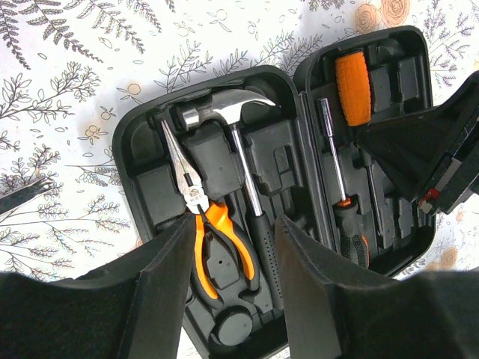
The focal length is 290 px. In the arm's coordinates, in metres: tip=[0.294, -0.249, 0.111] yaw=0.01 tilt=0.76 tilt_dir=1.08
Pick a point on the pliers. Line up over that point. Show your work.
Pliers: at (210, 212)
Spot straight below the gripper: (192, 188)
Error right in the image ~ 0.013 m
Error up in the image ~ -0.020 m
Image right, in the arm's axes = (cos(yaw), sin(yaw)) = (cos(0.01), sin(0.01)) = (1.000, 0.010)
Image up, in the arm's axes = (-sin(yaw), cos(yaw)) = (-0.010, 1.000)
Move = error right * image right + error up * image up = 0.013 * (1.000, 0.010) + (-0.020) * (-0.010, 1.000) = (0.013, -0.020) m
New position = tip + move = (0.294, -0.249) + (0.013, -0.020) = (0.307, -0.269) m
Distance to move = sqrt(0.013**2 + (-0.020)**2) = 0.024 m
Lined up already (within 0.02 m)? 0.024 >= 0.02, so no
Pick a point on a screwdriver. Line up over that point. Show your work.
Screwdriver: at (353, 243)
Spot straight below the gripper: (192, 188)
Error right in the image ~ 0.156 m
Error up in the image ~ -0.069 m
Image right, in the arm's axes = (cos(yaw), sin(yaw)) = (cos(0.01), sin(0.01)) = (1.000, 0.010)
Image up, in the arm's axes = (-sin(yaw), cos(yaw)) = (-0.010, 1.000)
Move = error right * image right + error up * image up = 0.156 * (1.000, 0.010) + (-0.069) * (-0.010, 1.000) = (0.157, -0.067) m
New position = tip + move = (0.294, -0.249) + (0.157, -0.067) = (0.451, -0.316) m
Distance to move = sqrt(0.157**2 + (-0.067)**2) = 0.171 m
Lined up already (within 0.02 m)? 0.171 >= 0.02, so no
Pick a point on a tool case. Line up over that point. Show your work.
Tool case: at (288, 153)
Spot straight below the gripper: (192, 188)
Error right in the image ~ 0.081 m
Error up in the image ~ 0.022 m
Image right, in the arm's axes = (cos(yaw), sin(yaw)) = (cos(0.01), sin(0.01)) = (1.000, 0.010)
Image up, in the arm's axes = (-sin(yaw), cos(yaw)) = (-0.010, 1.000)
Move = error right * image right + error up * image up = 0.081 * (1.000, 0.010) + 0.022 * (-0.010, 1.000) = (0.081, 0.023) m
New position = tip + move = (0.294, -0.249) + (0.081, 0.023) = (0.375, -0.226) m
Distance to move = sqrt(0.081**2 + 0.023**2) = 0.084 m
Lined up already (within 0.02 m)? 0.084 >= 0.02, so no
